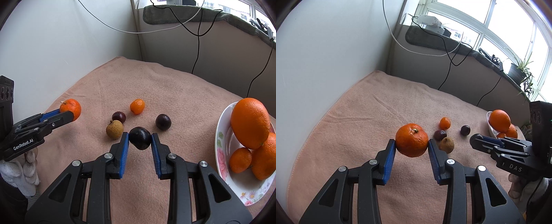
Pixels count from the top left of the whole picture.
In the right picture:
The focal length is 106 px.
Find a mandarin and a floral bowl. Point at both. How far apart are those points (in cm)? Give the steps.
Mandarin: at (411, 140), depth ≈ 10.8 cm
Floral bowl: at (490, 127), depth ≈ 22.7 cm
Offset in the image plane ≈ 21.1 cm
Depth offset = 22.7 - 10.8 = 11.9 cm
Total distance = √(offset in the image plane² + depth offset²) = √(21.1² + 11.9²) = 24.2 cm
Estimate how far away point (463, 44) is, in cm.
34.2
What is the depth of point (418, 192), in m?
0.116
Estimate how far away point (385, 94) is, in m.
0.253
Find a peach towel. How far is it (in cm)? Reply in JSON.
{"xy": [359, 120], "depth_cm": 17.5}
